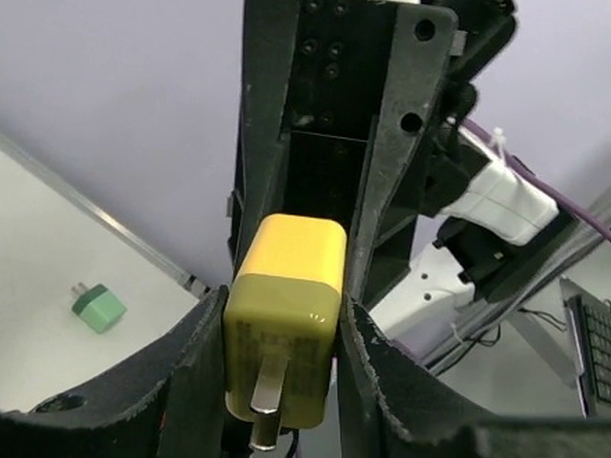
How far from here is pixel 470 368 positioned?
3.311 ft

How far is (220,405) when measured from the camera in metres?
0.127

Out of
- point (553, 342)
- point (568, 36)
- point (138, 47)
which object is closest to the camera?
point (568, 36)

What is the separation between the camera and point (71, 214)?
732mm

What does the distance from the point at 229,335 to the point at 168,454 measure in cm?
4.5

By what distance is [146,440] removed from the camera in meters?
0.072

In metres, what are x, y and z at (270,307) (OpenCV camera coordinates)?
(-0.008, 0.018, 0.125)

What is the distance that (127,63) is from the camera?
745mm

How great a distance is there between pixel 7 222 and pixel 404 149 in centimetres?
60.0

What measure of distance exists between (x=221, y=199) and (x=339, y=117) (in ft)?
2.081

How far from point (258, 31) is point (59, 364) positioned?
0.474 meters

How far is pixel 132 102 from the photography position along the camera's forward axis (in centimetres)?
76.6

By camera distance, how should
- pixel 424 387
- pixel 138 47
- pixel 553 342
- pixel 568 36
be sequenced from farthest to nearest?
pixel 553 342 → pixel 138 47 → pixel 568 36 → pixel 424 387

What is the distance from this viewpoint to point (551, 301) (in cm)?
81.7

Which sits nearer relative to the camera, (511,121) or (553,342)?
(511,121)

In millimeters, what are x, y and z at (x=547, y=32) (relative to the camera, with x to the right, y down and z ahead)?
(307, -249, 687)

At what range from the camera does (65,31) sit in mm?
735

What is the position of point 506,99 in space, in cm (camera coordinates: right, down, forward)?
(26.8, -17.3, 72.6)

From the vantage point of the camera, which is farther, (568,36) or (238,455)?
(568,36)

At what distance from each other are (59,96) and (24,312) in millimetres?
350

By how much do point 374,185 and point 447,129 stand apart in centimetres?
16.3

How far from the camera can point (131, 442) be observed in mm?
65

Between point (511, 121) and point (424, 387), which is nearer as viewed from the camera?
point (424, 387)
